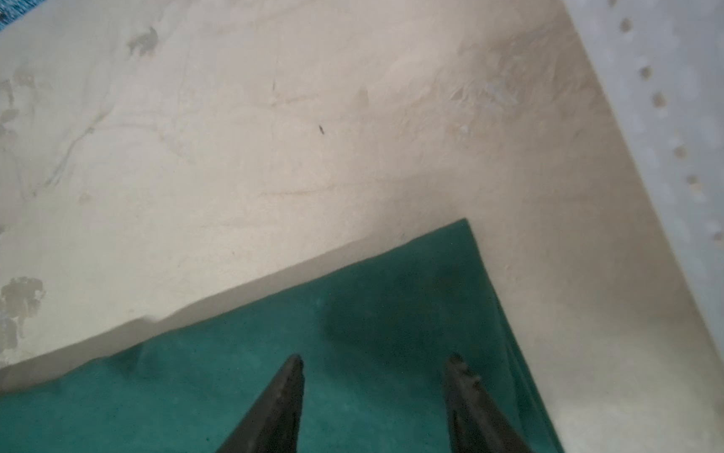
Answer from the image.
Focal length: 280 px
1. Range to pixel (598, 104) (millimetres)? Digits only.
105
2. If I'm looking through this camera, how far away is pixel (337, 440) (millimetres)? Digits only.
121
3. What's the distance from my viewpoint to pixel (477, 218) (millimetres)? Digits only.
115
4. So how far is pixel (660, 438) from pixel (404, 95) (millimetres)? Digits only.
152
